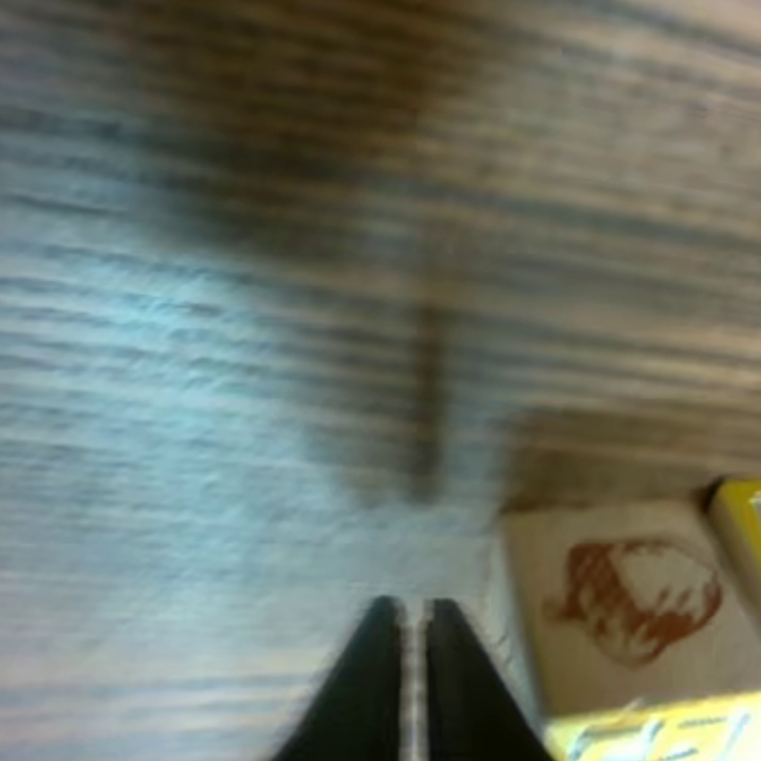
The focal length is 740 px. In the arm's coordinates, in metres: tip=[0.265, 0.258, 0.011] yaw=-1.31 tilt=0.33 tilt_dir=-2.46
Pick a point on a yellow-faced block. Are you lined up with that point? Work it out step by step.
Yellow-faced block: pixel (651, 657)
Spot straight below the gripper: (394, 532)
Error right in the image: about 0.029 m
Error up in the image: about 0.003 m
Image right, in the arm's axes = (cos(yaw), sin(yaw)) = (cos(-1.31), sin(-1.31)) = (0.258, -0.966)
Image up, in the arm's axes = (-sin(yaw), cos(yaw)) = (0.966, 0.258)
Move = error right * image right + error up * image up = 0.029 * (0.258, -0.966) + 0.003 * (0.966, 0.258) = (0.010, -0.027) m
New position = tip + move = (0.265, 0.258) + (0.010, -0.027) = (0.275, 0.231) m
Length of the move = sqrt(0.010^2 + (-0.027)^2) = 0.029 m
Lined up (within 0.02 m)? 0.029 >= 0.02, so no
